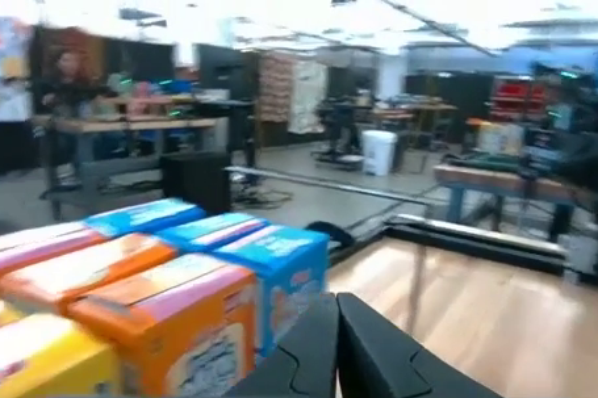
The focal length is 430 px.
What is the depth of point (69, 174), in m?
3.899
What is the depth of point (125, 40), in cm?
397.2
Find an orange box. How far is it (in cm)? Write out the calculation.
Pixel: (45, 284)
Opposite edges: (18, 299), (172, 249)
Apparent span = sqrt((172 - 18)**2 + (299 - 249)**2) = 162 px
True span ~ 7.3 cm
Distance = focal length * true span / apparent span = 430 * 7.3 / 162 = 19.4 cm
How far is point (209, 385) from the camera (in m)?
0.198
